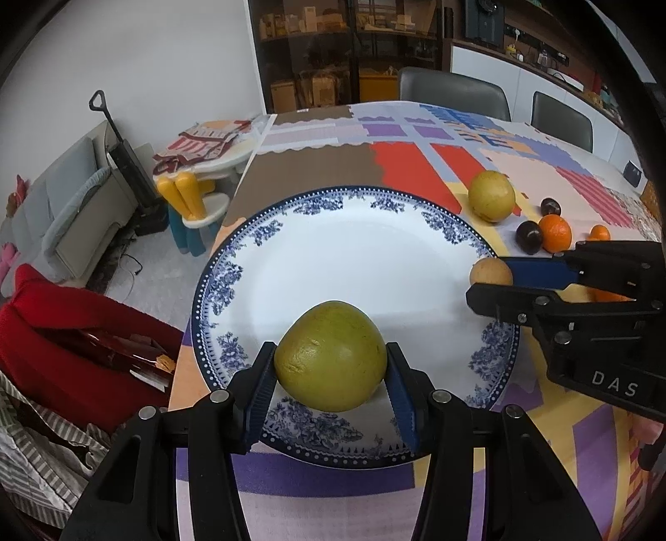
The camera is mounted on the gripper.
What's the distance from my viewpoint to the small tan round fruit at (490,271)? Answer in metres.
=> 0.118
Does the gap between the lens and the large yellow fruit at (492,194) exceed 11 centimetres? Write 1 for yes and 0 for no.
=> 1
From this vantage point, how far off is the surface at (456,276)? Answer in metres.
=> 0.164
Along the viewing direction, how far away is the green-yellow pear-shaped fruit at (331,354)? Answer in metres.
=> 0.089
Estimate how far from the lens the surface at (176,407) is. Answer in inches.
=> 4.7
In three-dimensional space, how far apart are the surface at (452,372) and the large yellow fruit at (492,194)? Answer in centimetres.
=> 15.7
